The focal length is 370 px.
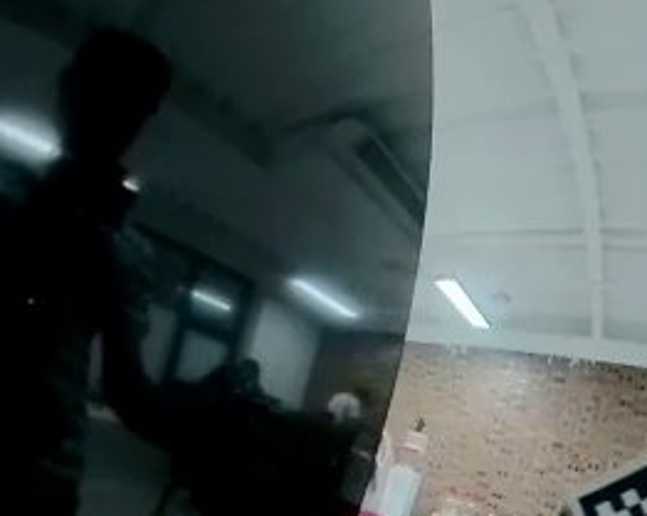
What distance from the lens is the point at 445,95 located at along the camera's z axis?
6.749ft

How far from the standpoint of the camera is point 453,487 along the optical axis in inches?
140.40

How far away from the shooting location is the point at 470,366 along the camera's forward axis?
4293 millimetres

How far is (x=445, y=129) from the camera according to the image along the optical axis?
229.3 centimetres

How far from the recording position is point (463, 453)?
3764mm

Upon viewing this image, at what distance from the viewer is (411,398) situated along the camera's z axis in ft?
14.319

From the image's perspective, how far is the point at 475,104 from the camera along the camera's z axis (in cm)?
206.1

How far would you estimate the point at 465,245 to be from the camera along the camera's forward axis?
3.397m
